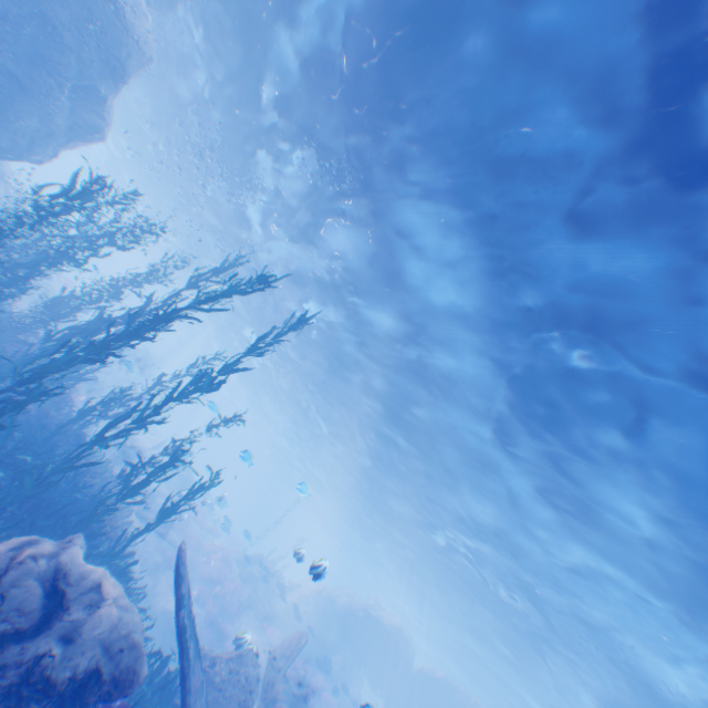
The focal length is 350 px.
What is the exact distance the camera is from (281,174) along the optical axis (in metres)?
15.5

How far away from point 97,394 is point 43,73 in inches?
884

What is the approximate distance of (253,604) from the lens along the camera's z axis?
2344cm

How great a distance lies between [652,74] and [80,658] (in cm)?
1240

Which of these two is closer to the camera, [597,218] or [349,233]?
[597,218]

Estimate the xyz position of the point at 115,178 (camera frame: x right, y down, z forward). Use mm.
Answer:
(-26895, -19782, 39938)

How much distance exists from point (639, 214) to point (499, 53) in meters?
4.41

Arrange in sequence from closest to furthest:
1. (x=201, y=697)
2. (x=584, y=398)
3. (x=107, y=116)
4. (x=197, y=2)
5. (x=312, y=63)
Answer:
(x=201, y=697), (x=584, y=398), (x=312, y=63), (x=107, y=116), (x=197, y=2)

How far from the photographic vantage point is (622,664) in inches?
594

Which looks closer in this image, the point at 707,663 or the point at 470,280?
the point at 470,280

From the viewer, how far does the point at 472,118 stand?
8.46m

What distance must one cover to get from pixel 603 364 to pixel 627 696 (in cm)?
1774

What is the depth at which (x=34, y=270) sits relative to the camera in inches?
383

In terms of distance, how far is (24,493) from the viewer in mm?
7395

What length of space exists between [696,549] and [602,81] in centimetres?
1199

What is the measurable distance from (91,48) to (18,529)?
13.9 m

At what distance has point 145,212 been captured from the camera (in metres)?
37.7

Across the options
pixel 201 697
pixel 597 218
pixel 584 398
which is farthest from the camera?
pixel 584 398

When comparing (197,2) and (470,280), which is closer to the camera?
(470,280)

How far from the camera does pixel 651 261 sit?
23.9 feet

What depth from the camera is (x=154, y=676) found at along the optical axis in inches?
343

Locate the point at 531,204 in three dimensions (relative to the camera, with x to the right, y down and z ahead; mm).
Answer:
(4240, -3579, 8453)

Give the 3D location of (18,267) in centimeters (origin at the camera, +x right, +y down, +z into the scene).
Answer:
(-870, -225, 917)
